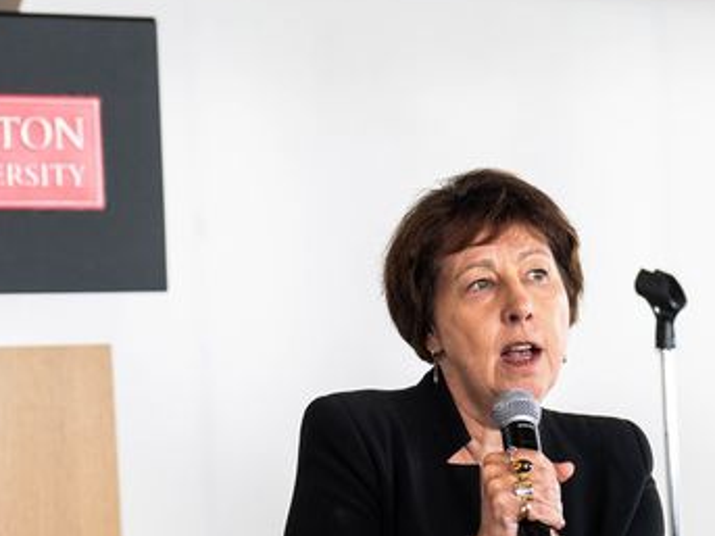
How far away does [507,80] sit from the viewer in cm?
1035

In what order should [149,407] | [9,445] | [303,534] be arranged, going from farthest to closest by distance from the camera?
1. [149,407]
2. [9,445]
3. [303,534]

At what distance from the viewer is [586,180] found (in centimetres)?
1049

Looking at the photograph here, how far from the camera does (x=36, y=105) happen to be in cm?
531

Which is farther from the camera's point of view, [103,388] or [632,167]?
[632,167]

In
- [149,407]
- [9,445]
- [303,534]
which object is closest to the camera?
[303,534]

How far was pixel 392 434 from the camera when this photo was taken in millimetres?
4495

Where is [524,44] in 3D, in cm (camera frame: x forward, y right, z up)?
(1042, 44, 59)

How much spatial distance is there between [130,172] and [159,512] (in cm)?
406

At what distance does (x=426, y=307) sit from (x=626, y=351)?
19.4 feet

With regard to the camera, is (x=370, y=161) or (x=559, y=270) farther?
(x=370, y=161)

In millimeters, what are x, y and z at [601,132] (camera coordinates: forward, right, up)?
(10543, 657, 365)

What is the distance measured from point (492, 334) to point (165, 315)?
5.05 metres

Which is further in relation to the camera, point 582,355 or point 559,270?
point 582,355

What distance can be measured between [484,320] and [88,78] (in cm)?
110

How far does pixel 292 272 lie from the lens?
9741 mm

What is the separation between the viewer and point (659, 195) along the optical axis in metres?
10.7

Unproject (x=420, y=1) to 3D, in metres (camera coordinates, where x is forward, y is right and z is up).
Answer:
(10.19, 0.16, 0.69)

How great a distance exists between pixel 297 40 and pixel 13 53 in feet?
15.1

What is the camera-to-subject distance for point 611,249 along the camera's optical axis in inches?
413

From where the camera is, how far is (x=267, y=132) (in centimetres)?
976

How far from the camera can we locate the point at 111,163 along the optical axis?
17.7 ft

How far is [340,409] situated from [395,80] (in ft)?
18.3
